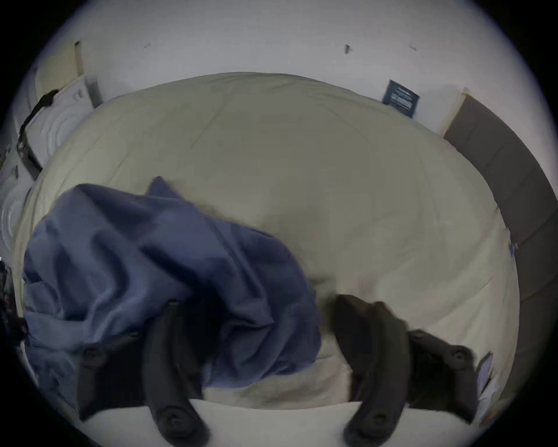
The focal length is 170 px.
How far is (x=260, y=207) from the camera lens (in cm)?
13.0

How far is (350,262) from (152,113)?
1.376 ft

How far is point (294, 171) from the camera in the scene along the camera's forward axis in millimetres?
154

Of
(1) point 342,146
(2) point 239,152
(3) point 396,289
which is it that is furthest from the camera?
(1) point 342,146

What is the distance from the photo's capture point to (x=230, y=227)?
11.6 centimetres

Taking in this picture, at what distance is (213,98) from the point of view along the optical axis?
25.8 centimetres

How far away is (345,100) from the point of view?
0.336m

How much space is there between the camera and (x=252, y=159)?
15.8 centimetres

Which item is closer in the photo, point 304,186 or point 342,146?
point 304,186

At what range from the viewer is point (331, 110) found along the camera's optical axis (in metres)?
0.268

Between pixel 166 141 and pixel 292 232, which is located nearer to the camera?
pixel 292 232

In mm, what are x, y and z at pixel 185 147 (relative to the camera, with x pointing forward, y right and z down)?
(162, -111, -91)

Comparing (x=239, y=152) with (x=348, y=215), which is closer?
(x=348, y=215)

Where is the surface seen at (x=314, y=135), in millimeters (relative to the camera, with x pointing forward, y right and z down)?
(198, 47, -119)

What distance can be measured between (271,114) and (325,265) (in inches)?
9.20

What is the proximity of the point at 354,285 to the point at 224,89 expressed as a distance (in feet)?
1.498

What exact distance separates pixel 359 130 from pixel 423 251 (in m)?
0.216

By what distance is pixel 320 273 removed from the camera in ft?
0.359

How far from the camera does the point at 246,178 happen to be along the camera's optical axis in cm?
14.4

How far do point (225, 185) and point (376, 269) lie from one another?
0.145m

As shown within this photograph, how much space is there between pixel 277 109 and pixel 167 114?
0.204m

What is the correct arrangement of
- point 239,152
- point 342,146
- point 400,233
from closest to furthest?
point 400,233, point 239,152, point 342,146

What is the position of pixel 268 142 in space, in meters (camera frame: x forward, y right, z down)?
(0.176, -0.012, -0.094)
